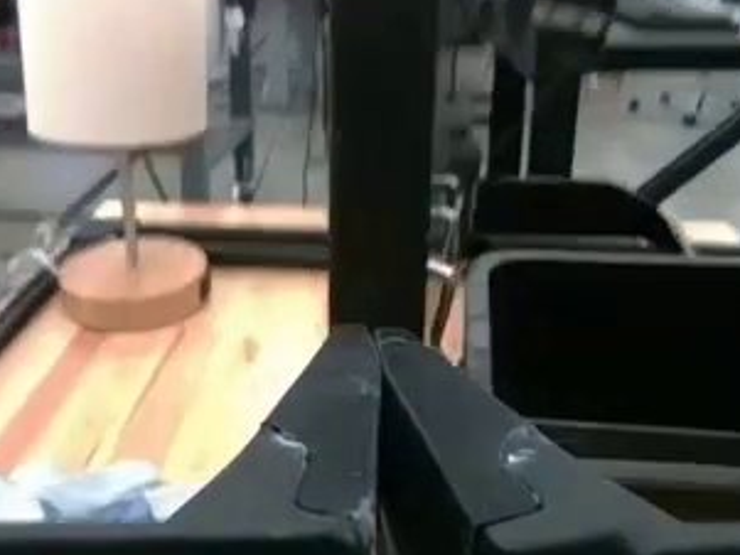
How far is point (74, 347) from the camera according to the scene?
70.4cm

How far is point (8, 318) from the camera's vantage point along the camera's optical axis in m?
0.720

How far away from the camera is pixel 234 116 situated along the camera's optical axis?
10.489ft

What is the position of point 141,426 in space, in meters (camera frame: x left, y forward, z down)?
(0.176, 0.605, 0.113)

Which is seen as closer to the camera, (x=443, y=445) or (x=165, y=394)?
(x=443, y=445)

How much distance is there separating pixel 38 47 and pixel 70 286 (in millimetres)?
229

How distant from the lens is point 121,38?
24.60 inches

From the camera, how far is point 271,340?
2.383 ft

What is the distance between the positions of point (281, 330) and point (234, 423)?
0.475 feet

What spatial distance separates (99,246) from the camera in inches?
33.80

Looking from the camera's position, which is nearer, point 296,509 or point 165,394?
point 296,509

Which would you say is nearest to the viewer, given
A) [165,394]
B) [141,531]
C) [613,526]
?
[141,531]

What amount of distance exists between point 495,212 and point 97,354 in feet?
1.295

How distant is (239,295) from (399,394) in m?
0.735

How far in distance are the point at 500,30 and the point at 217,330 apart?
0.379m

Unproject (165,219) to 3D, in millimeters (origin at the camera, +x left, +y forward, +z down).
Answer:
(248, 945, -70)

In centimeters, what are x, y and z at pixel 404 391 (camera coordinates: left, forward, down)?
(-0.3, 8.5, 1.2)

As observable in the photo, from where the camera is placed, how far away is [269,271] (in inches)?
33.77

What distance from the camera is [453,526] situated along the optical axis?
0.233 ft

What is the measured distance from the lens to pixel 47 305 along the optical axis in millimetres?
773

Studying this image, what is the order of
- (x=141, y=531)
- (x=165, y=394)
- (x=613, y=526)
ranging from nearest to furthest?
(x=141, y=531), (x=613, y=526), (x=165, y=394)
